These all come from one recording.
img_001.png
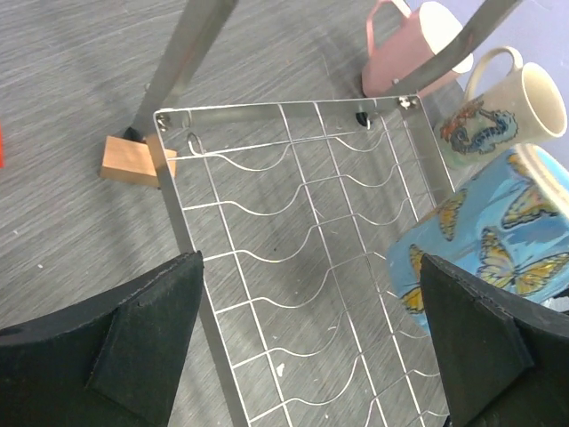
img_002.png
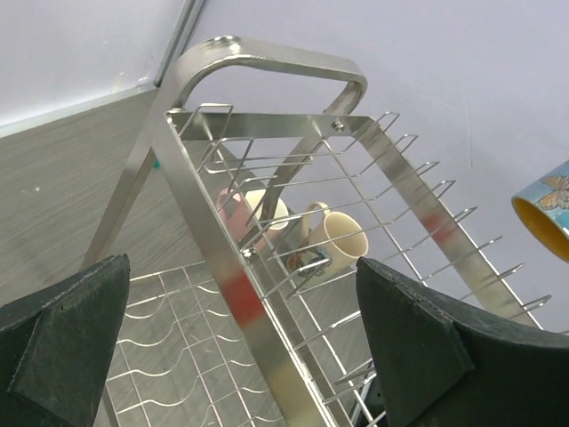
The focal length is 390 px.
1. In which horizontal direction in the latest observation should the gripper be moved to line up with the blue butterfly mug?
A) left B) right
B) right
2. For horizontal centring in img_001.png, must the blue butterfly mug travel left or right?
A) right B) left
B) left
